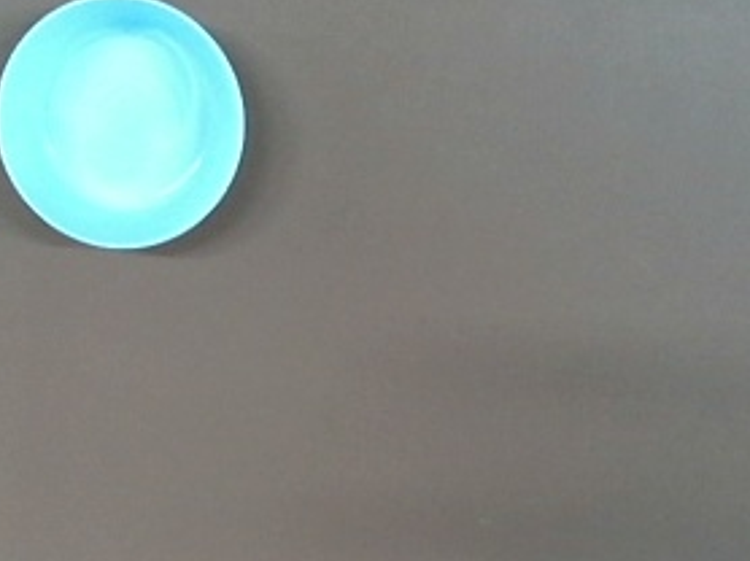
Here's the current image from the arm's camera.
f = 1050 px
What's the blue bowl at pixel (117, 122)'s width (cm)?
The true width of the blue bowl at pixel (117, 122) is 12.4 cm.

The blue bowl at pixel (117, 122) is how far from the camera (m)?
From the viewpoint of this photo, the blue bowl at pixel (117, 122) is 0.542 m away.

